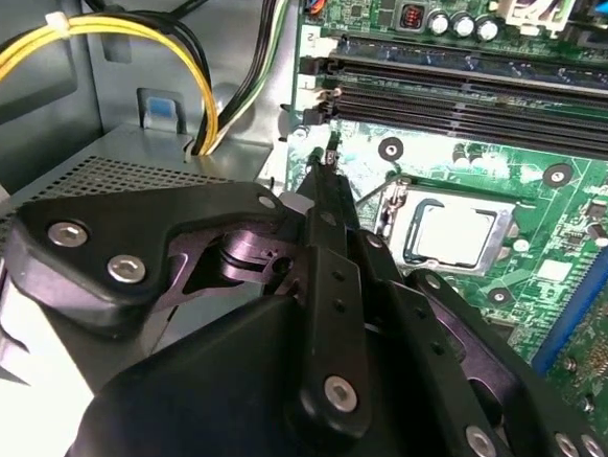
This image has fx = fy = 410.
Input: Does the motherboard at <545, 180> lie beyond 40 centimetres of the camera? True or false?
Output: False.
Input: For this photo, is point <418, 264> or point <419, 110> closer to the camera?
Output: Point <419, 110>.
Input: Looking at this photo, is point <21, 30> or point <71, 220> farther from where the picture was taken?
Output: Point <21, 30>.
